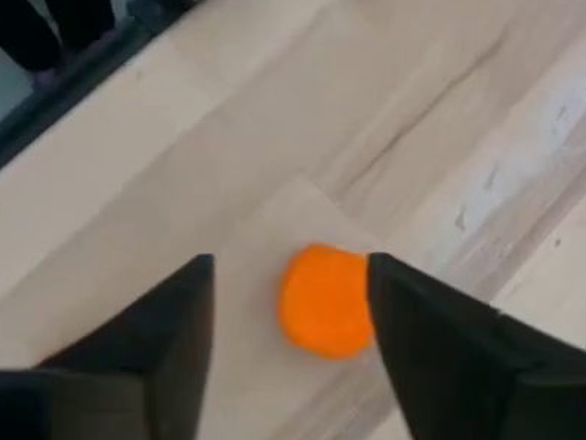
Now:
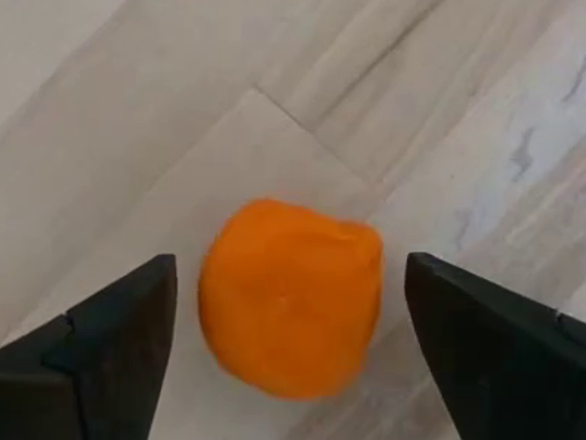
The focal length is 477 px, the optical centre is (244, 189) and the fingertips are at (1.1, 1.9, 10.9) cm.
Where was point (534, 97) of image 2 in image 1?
[469, 186]
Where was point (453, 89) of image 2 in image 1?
[424, 178]
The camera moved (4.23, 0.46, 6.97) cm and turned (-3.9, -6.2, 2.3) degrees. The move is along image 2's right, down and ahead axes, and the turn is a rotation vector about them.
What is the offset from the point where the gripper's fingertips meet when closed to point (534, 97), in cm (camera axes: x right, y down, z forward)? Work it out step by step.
Match in image 1: (469, 186)
Lens distortion: small
Corrected for the turn = (469, 186) rotated by (3.9, 6.2, -2.3) degrees = (536, 142)
Disparity in y = 142 − 97 = 45 px
Pixels from centre = 142 − 189 = -47 px
Depth = (focal length × move down − pixels from centre × move ahead) / disparity = (477 × 0.46 − (-47) × 6.97) / 45 = (219.42 − (-327.59)) / 45 = 547.01 / 45 = 12.2 cm
Right of the camera = (x − centre x) × depth / focal length = (534 − 244) × 12.2 / 477 = 7.4 cm
Down from the camera = (y − centre y) × depth / focal length = (97 − 189) × 12.2 / 477 = -2.4 cm
Offset = (right, down, depth) − fingertips = (7.4, -2.4, 12.2) − (1.1, 1.9, 10.9) = (6.3, -4.3, 1.3) cm
If I closed now, would that point be between the fingertips? no
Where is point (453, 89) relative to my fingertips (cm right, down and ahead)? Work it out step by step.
Match in image 1: (424, 178)
Lens distortion: small
Corrected for the turn = (424, 178) rotated by (3.9, 6.2, -2.3) degrees = (485, 135)
Disparity in y = 135 − 89 = 46 px
Pixels from centre = 135 − 189 = -54 px
Depth = (focal length × move down − pixels from centre × move ahead) / disparity = (477 × 0.46 − (-54) × 6.97) / 46 = (219.42 − (-376.38)) / 46 = 595.8 / 46 = 13.0 cm
Right of the camera = (x − centre x) × depth / focal length = (453 − 244) × 13.0 / 477 = 5.7 cm
Down from the camera = (y − centre y) × depth / focal length = (89 − 189) × 13.0 / 477 = -2.7 cm
Offset = (right, down, depth) − fingertips = (5.7, -2.7, 13.0) − (1.1, 1.9, 10.9) = (4.6, -4.6, 2.1) cm
If I closed now, would that point be between the fingertips? no
